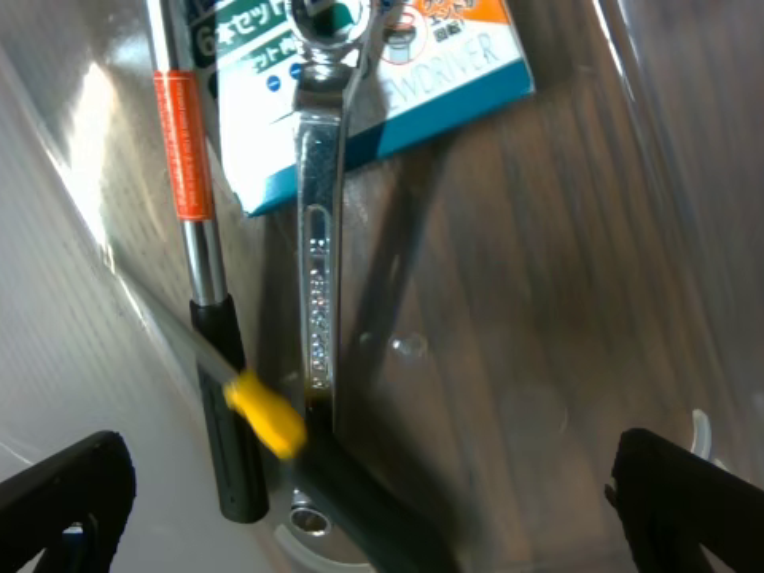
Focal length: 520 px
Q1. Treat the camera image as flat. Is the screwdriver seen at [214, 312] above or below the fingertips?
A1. Above.

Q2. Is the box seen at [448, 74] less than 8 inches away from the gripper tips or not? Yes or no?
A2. Yes.

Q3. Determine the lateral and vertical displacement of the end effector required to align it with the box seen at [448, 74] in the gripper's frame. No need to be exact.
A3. Right by 2 centimeters and up by 7 centimeters.

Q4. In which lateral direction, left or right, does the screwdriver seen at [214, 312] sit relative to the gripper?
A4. Left.

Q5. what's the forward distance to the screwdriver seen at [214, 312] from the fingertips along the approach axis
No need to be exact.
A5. 5 centimeters.

